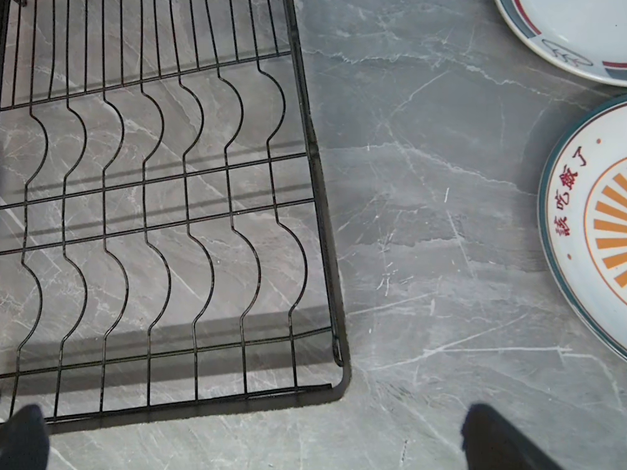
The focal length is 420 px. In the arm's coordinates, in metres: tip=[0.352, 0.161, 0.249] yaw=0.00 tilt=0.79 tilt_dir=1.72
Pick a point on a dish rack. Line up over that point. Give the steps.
Dish rack: pixel (133, 284)
Going straight down, the gripper lands at: (305, 363)
Error right in the image ≈ -0.142 m
Error up in the image ≈ 0.056 m
Image right, in the arm's axes = (cos(yaw), sin(yaw)) = (cos(0.00), sin(0.00)) = (1.000, 0.000)
Image up, in the arm's axes = (-sin(yaw), cos(yaw)) = (0.000, 1.000)
Move = error right · image right + error up · image up = -0.142 · (1.000, 0.000) + 0.056 · (0.000, 1.000) = (-0.142, 0.056) m
Goal = tip + move = (0.352, 0.161) + (-0.142, 0.056) = (0.210, 0.217) m
Distance to move = √((-0.142)² + 0.056²) = 0.153 m
Lined up before the move (within 0.02 m)? 0.153 ≥ 0.02, so no
